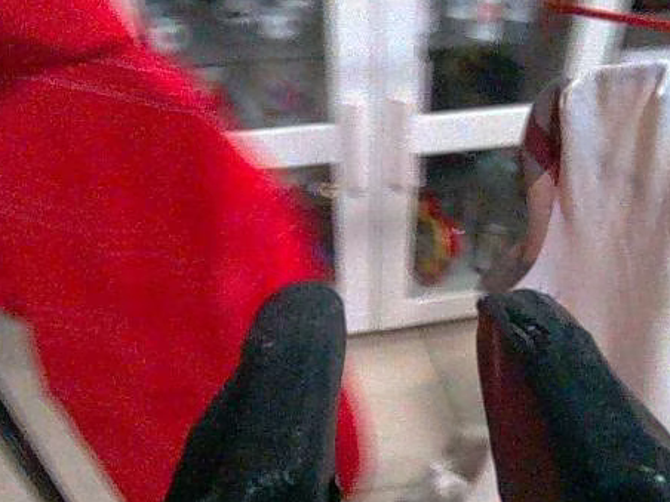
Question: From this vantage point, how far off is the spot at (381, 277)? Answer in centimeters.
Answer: Roughly 101.2 centimeters

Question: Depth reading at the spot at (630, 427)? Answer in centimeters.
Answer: Roughly 6.2 centimeters

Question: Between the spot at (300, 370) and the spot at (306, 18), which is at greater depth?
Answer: The spot at (306, 18)

